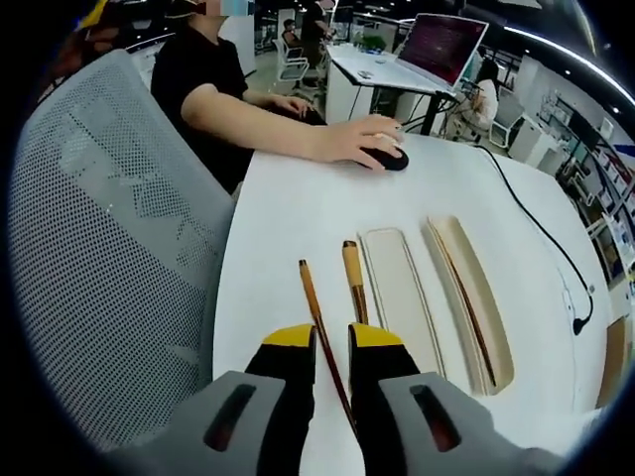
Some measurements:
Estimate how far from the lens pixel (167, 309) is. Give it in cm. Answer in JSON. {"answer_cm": 15.0}
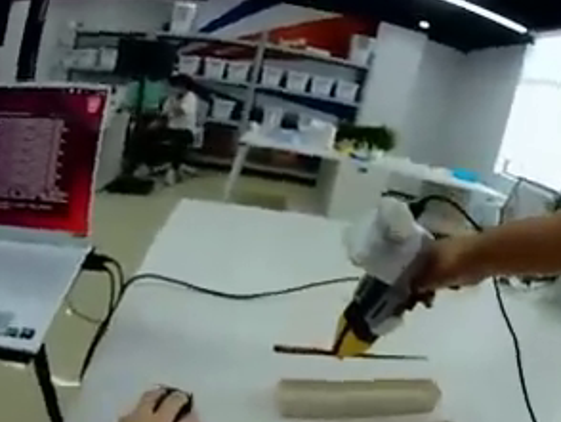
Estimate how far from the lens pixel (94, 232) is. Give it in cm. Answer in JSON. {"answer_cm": 305.4}
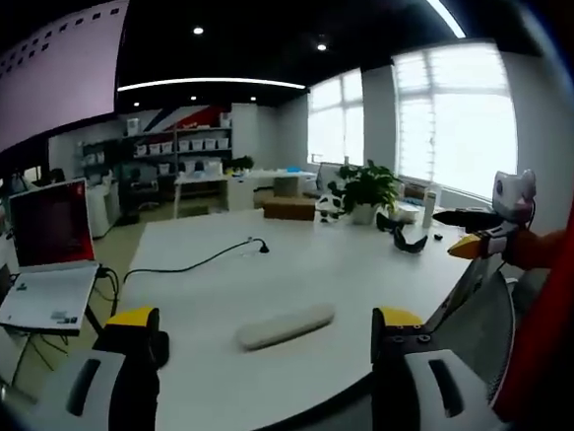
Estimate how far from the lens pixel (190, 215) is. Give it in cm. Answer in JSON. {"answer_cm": 368.4}
